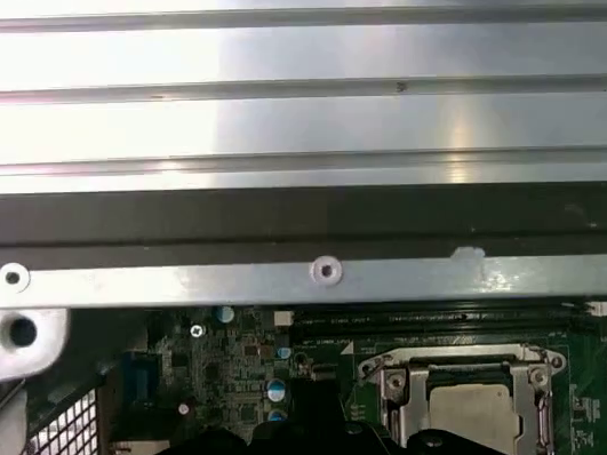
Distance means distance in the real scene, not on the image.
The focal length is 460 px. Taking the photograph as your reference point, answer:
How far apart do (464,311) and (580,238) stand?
0.157 meters

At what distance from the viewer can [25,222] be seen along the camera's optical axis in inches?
2.77

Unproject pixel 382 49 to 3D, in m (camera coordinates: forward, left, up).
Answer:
(0.251, -0.044, 0.098)

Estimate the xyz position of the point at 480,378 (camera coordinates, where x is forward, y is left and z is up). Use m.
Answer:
(0.220, -0.085, -0.073)

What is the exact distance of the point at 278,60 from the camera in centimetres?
24.8

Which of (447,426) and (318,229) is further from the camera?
(447,426)

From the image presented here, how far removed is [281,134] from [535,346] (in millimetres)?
168

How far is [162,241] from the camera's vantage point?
0.235 ft

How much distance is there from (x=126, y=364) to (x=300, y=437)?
0.405ft

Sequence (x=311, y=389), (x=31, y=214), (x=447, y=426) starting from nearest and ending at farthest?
(x=31, y=214) < (x=311, y=389) < (x=447, y=426)

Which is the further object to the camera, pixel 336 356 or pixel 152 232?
pixel 336 356

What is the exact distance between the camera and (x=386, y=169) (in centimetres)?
25.0

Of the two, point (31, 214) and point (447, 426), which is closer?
point (31, 214)

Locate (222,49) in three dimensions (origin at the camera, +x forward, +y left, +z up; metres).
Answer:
(0.246, 0.044, 0.097)

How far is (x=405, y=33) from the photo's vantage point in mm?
252

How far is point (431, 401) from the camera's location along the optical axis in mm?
216

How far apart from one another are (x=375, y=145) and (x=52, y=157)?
6.92 inches

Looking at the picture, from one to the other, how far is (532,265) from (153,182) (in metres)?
0.207

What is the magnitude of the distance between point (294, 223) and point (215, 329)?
16.0cm

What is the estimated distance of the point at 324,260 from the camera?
73 mm

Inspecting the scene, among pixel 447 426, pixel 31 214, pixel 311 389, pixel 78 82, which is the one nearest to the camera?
pixel 31 214

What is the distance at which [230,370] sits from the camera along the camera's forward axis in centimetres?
21.9

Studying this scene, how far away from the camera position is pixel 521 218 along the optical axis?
0.241 feet
